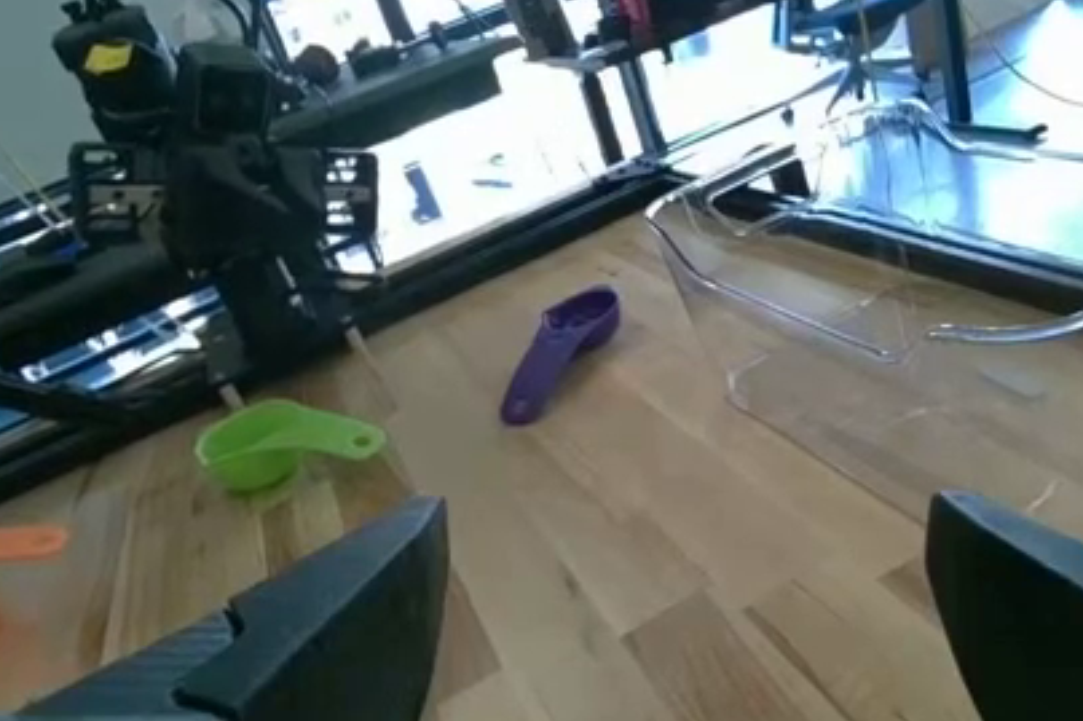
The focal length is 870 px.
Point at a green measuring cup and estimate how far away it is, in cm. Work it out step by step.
Position in the image: (250, 448)
Edges: (201, 463), (353, 418)
Span in pixels = sqrt((353 - 201)**2 + (463 - 418)**2) = 159 px
Actual span ~ 9.8 cm
Depth = focal length * actual span / span in pixels = 870 * 9.8 / 159 = 53.6 cm
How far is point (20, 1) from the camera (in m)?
2.890
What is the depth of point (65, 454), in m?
0.682
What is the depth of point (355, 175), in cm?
58.5
